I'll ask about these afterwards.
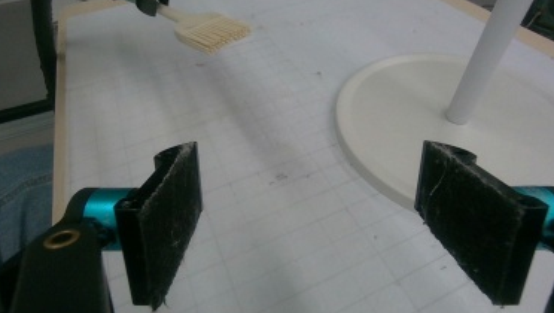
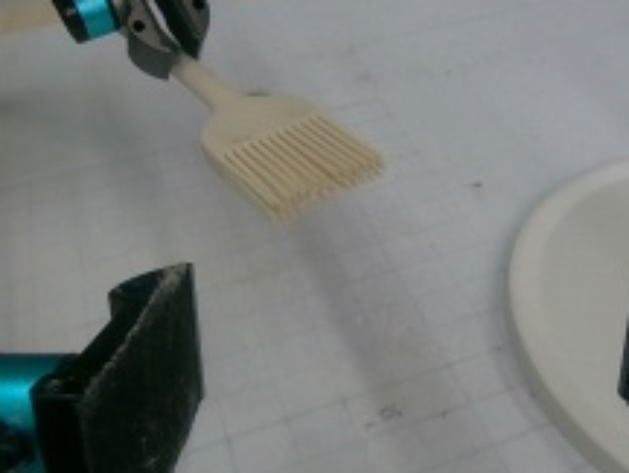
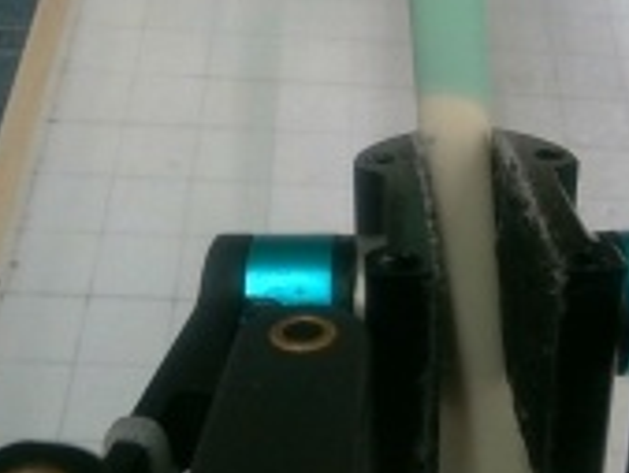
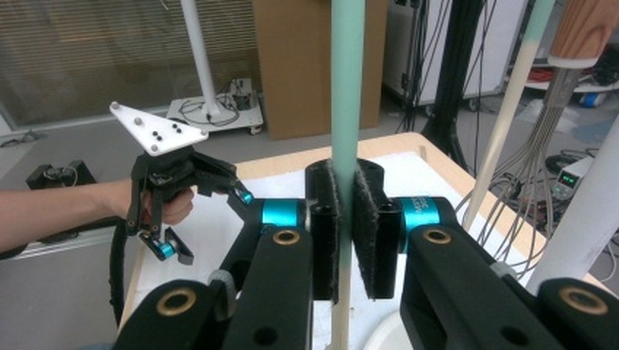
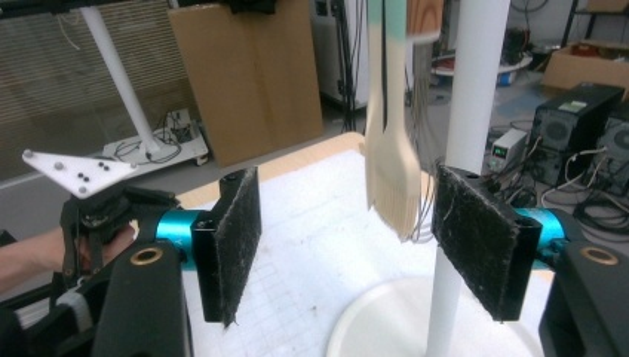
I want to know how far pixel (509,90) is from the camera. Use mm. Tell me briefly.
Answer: About 2469 mm.
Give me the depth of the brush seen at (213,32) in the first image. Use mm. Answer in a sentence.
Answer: I'd say 186 mm.
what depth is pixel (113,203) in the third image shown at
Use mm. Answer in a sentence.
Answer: That's 245 mm.
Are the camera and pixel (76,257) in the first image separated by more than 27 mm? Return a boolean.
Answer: true
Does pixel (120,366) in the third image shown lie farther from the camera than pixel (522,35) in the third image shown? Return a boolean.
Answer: false
